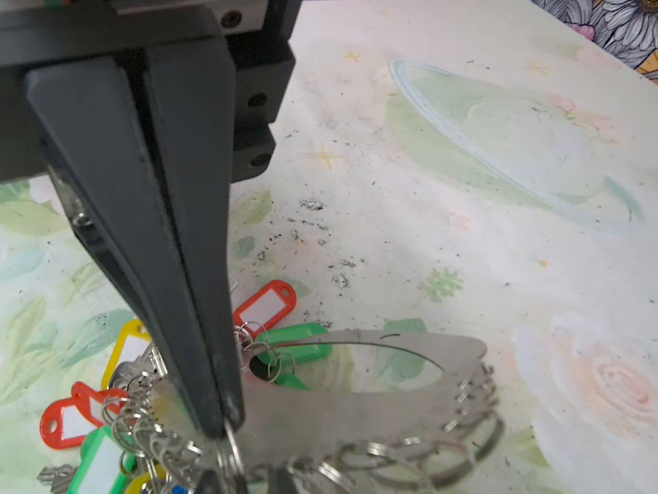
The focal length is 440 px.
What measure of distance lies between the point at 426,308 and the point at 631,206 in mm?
227

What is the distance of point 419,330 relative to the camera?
294mm

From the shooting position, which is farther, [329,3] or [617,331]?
[329,3]

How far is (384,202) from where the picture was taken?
1.201ft

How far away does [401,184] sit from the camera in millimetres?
385

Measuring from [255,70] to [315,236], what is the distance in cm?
20.6

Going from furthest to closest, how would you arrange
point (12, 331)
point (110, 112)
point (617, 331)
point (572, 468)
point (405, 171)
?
point (405, 171) > point (617, 331) > point (572, 468) > point (12, 331) > point (110, 112)

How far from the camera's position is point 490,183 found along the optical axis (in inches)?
16.04

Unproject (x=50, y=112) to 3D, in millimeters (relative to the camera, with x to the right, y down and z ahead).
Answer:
(-56, -26, 80)

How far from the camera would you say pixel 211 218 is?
0.309 ft

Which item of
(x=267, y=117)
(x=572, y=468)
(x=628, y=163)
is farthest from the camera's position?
(x=628, y=163)

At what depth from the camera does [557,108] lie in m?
0.514

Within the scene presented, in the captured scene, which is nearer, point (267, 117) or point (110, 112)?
point (110, 112)

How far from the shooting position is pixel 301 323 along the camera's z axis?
10.86 inches

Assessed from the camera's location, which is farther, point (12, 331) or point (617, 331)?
point (617, 331)

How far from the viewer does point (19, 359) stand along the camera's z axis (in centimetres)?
22.0

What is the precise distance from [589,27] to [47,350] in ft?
2.554

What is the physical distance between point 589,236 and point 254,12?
1.144 feet

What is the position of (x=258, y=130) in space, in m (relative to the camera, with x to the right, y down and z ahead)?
(-0.025, -0.037, 0.149)

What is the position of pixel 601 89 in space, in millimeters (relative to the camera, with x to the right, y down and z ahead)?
(294, -166, 561)

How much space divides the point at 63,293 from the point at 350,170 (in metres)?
0.241

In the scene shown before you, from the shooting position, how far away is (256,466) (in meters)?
0.105

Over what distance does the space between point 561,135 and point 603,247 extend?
140 millimetres
